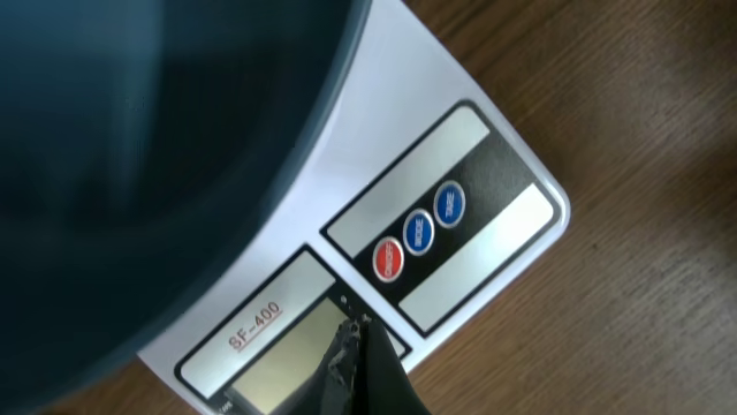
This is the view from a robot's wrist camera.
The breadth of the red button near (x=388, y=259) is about 1 centimeter.
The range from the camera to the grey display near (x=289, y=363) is 14 centimeters.
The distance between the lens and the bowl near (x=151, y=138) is 11 centimeters.
